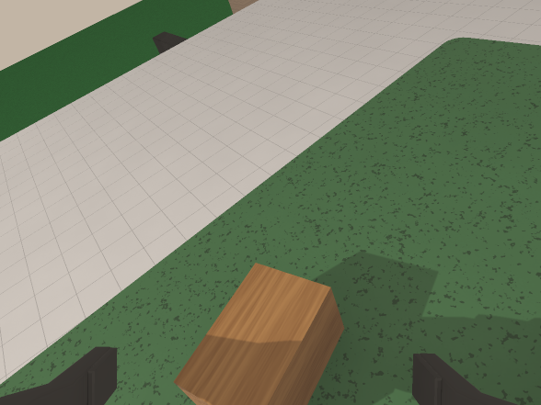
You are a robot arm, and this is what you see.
1. camera distance: the block at (264, 348) less than the spot at (465, 196)? Yes or no?
yes
2. Which sits closer to the camera, the spot at (232, 154) or the spot at (323, 278), in this frame?
the spot at (323, 278)
3. How far back from the lens is the spot at (85, 169)? No need to be exact.
13 inches
4. What's the camera's distance to the spot at (155, 330)? No need to be exact.
7 inches
5. i need the depth for the spot at (291, 271)
No need to be exact.
7 inches
6. From where this photo was taken, how far away is the spot at (456, 275)? No need to be exact.
6 inches
7. Judging from the image, how far is the spot at (323, 278) from the block at (264, 348)? No need to be exact.
2 inches
